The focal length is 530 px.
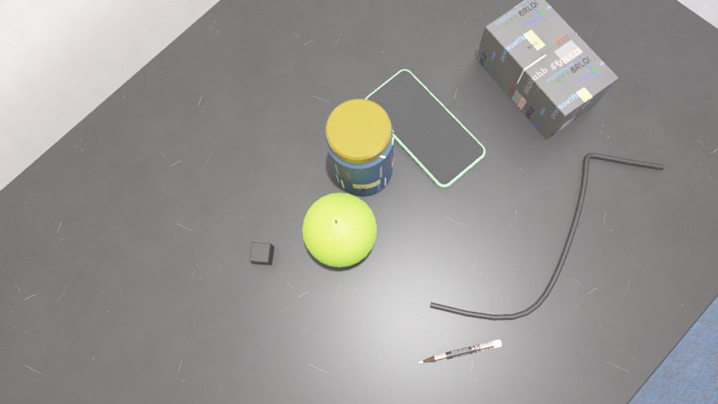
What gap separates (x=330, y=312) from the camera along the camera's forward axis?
1.894 feet

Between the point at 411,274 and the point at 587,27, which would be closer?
the point at 411,274

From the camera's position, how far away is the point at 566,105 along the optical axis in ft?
1.810

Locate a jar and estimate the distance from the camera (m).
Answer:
(361,146), 0.495 m

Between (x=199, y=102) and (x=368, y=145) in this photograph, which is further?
(x=199, y=102)

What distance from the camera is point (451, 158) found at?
23.87 inches

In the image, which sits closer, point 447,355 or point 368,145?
point 368,145

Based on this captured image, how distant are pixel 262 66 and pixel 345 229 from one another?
0.259 meters

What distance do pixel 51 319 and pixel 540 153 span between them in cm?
58.2

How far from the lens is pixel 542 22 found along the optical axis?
1.895ft

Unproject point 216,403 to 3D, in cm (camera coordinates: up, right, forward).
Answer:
(-21.2, -15.0, 55.9)

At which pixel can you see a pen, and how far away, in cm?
[463,351], 55.3 cm

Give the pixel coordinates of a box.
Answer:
(543,66)

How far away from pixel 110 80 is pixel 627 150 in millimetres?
794

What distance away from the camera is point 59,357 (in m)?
0.580

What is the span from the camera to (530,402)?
21.40 inches

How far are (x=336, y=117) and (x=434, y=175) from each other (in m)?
0.154

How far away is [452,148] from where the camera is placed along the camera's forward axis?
1.999 ft

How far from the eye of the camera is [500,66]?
0.604m

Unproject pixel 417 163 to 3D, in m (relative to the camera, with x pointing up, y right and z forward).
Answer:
(0.044, 0.068, 0.611)
